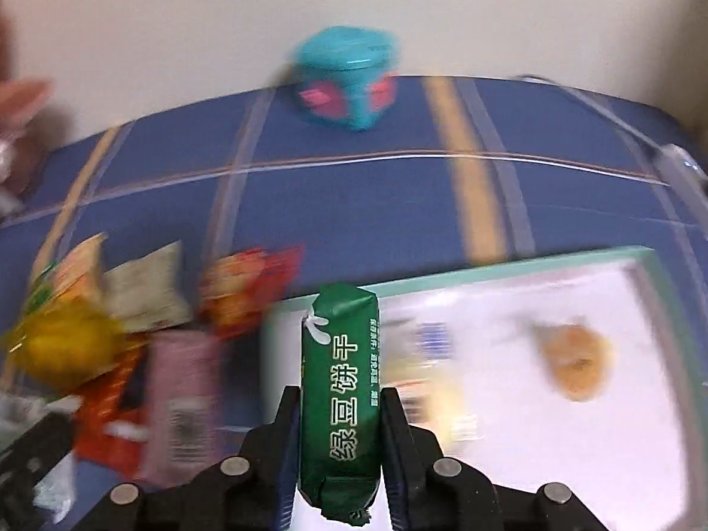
<question>Pulled directly away from the camera, would the green packet at (340, 455) lead the way ahead of the pink packet at (184, 358)?</question>
<answer>No.</answer>
<question>If this image had been mistakenly mirrored left-to-right, on which side of the green packet at (340, 455) would the pink packet at (184, 358) appear, right or left?</question>
<answer>Right.</answer>
<question>Pulled directly away from the camera, would the green packet at (340, 455) lead the way ahead of the pink packet at (184, 358)?</question>
<answer>No.</answer>
